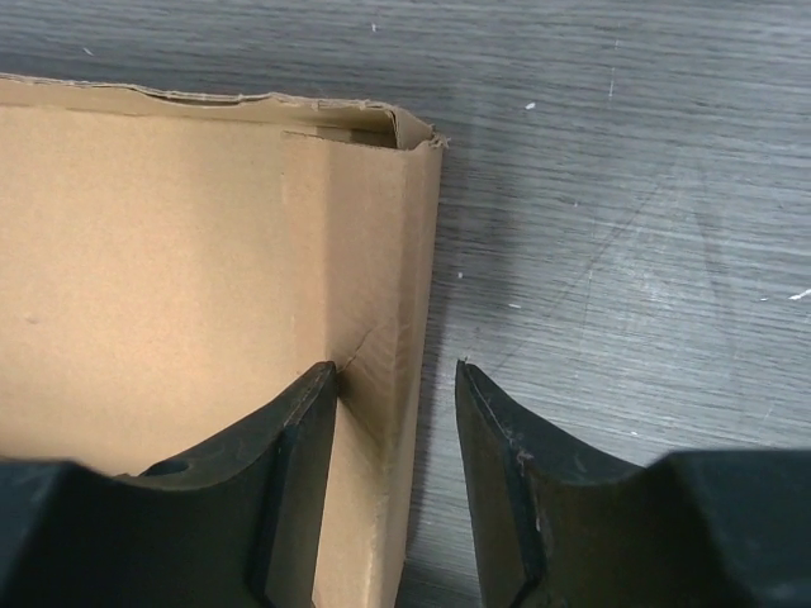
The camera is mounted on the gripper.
Prompt: How much further along its pointing direction must the tool tip go to reach the level of the cardboard located at (200, 246)?
(A) 6.0 cm
(B) 10.3 cm
(C) 17.8 cm
(D) 3.5 cm
Response: (A)

Prompt: Find the left/right offset of the cardboard located at (200, 246) relative to the tips of the gripper.
(A) 7.5 cm right
(B) 7.5 cm left
Response: (B)

